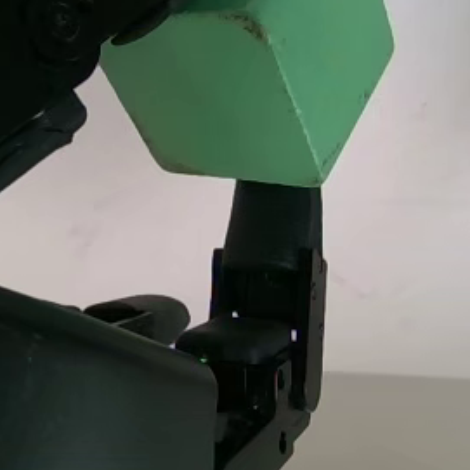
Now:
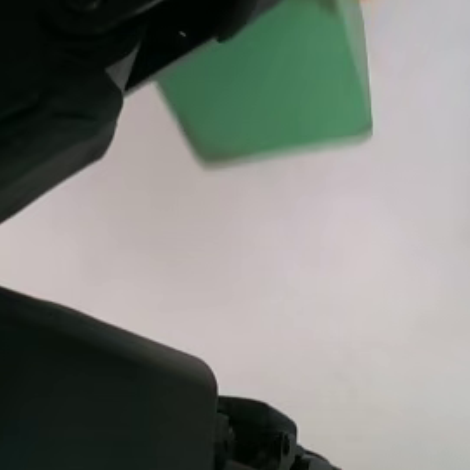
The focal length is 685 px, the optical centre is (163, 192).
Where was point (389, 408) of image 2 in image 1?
[378, 292]
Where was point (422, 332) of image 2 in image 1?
[397, 215]
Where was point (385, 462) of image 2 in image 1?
[382, 342]
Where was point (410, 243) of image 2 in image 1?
[374, 135]
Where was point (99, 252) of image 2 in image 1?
[83, 212]
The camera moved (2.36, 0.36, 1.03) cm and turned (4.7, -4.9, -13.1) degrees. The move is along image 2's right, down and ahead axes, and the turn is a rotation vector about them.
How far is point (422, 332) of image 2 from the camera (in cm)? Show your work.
Match in image 1: (397, 215)
Lens distortion: small
Without the rotation = (397, 215) rotated by (-4.7, 4.9, 13.1) degrees = (448, 335)
Parallax in x = 448 - 422 = 26 px
Pixels from centre = 448 - 163 = 285 px
Depth = (focal length × move right - pixels from centre × move ahead) / parallax = (685 × 2.36 - 285 × 1.03) / 26 = (1616.6 - 293.55) / 26 = 1323.05 / 26 = 50.9 cm
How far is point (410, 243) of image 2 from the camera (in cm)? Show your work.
Match in image 1: (374, 135)
Lens distortion: small
Without the rotation = (374, 135) rotated by (-4.7, 4.9, 13.1) degrees = (441, 248)
Parallax in x = 441 - 410 = 31 px
Pixels from centre = 441 - 163 = 278 px
Depth = (focal length × move right - pixels from centre × move ahead) / parallax = (685 × 2.36 - 278 × 1.03) / 31 = (1616.6 - 286.34) / 31 = 1330.26 / 31 = 42.9 cm
